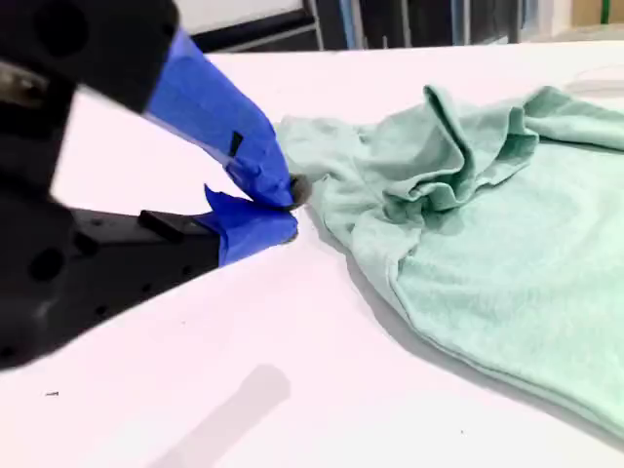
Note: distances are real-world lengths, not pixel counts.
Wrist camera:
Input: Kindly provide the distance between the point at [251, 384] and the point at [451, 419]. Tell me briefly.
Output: approx 6.2 cm
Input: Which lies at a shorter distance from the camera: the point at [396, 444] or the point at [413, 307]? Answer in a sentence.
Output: The nearer one is the point at [396, 444].
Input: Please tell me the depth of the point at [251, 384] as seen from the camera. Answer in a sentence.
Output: The depth is 13.5 cm.
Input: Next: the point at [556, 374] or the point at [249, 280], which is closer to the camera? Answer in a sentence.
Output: The point at [556, 374] is in front.
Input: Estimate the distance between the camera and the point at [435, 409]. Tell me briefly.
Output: About 11.6 cm.
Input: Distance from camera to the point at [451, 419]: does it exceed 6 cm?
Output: Yep.
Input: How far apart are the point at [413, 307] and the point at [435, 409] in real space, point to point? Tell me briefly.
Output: 3.8 cm
